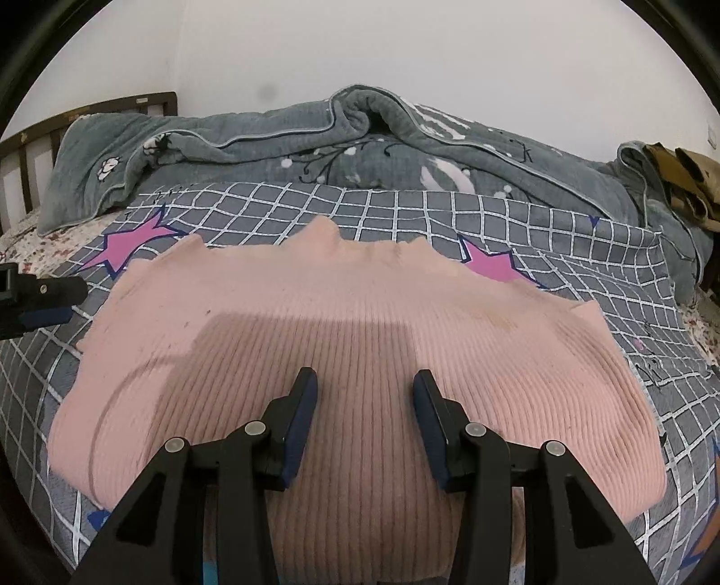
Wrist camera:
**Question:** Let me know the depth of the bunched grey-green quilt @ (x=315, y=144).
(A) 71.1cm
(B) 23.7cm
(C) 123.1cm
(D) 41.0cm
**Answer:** (D) 41.0cm

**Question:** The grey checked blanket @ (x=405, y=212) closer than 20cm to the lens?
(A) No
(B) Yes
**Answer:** (A) No

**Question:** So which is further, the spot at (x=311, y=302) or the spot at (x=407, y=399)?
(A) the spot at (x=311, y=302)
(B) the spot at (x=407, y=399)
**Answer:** (A) the spot at (x=311, y=302)

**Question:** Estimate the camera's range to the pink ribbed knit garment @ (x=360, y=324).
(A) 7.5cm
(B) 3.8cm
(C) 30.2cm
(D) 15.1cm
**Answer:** (D) 15.1cm

